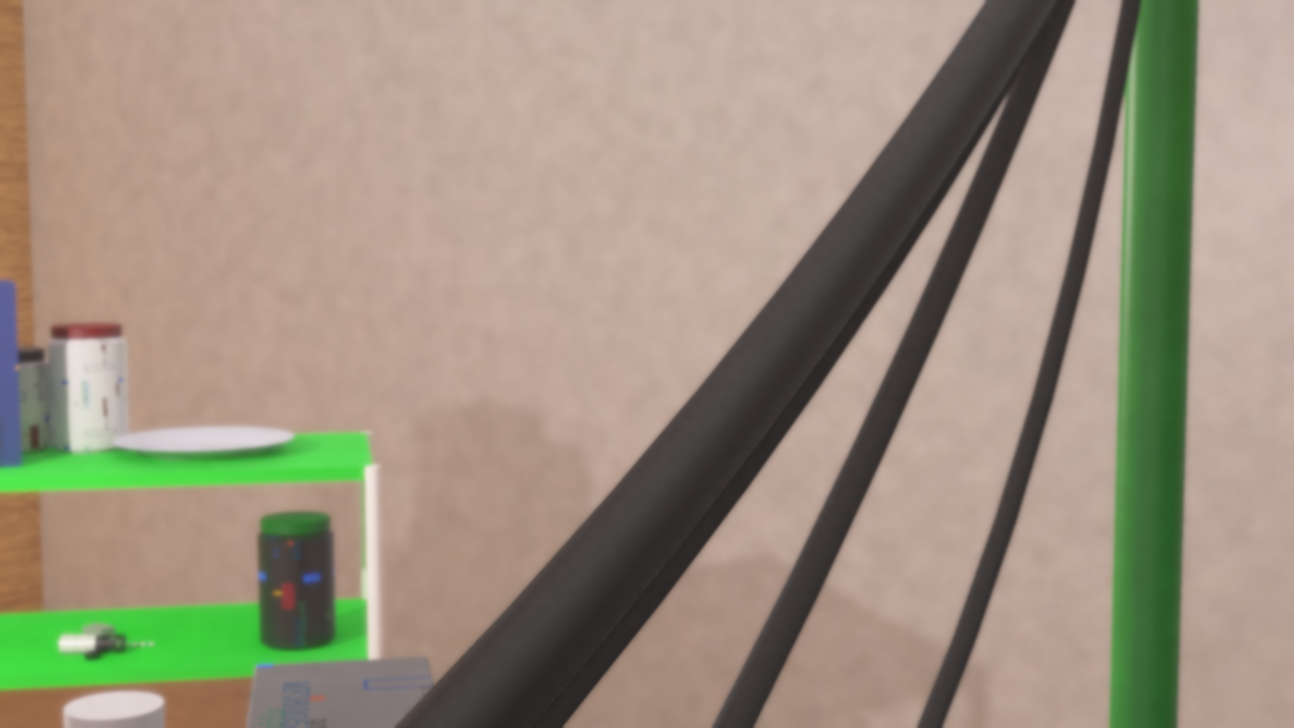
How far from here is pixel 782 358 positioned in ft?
0.811

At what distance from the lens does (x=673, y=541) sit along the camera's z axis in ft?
0.730

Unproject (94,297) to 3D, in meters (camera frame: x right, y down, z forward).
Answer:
(-1.493, -0.181, 4.535)

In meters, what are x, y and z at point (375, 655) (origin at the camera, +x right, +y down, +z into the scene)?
(-0.303, 0.326, 1.875)

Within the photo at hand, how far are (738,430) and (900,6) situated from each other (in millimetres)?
3033

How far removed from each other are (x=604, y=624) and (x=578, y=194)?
11.233 feet

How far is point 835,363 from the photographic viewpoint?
0.265 m

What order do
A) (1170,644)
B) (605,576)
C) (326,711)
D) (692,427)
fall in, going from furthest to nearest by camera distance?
(326,711), (1170,644), (692,427), (605,576)

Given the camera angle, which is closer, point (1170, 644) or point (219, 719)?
point (1170, 644)

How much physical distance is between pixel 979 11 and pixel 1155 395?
0.132 m

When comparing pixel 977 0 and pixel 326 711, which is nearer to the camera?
pixel 326 711

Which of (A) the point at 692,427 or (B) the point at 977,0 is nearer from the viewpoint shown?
(A) the point at 692,427

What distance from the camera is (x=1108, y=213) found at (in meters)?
2.964

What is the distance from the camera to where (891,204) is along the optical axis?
277 mm

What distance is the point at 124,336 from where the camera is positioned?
447.9 cm

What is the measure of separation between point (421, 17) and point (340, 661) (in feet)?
11.131

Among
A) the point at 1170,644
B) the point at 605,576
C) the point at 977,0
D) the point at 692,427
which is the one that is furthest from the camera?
the point at 977,0

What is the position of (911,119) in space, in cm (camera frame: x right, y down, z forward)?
(4.7, -4.3, 29.5)

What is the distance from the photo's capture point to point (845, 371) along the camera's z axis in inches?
129.15

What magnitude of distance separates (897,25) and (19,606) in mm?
3011

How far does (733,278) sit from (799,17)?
0.535m

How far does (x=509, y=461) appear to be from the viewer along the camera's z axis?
12.371 ft

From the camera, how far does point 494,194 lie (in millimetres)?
3735
